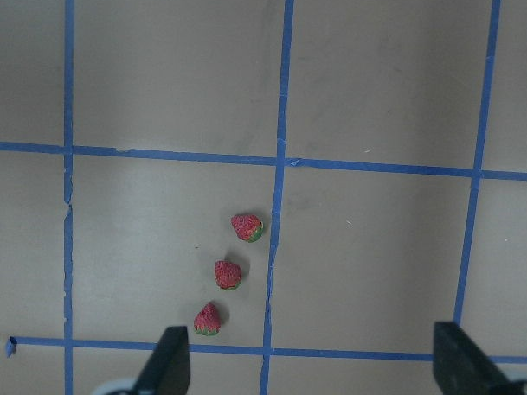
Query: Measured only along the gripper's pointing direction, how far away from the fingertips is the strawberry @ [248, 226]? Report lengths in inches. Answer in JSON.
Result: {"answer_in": 11.5}
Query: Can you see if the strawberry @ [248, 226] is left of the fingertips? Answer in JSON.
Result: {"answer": true}
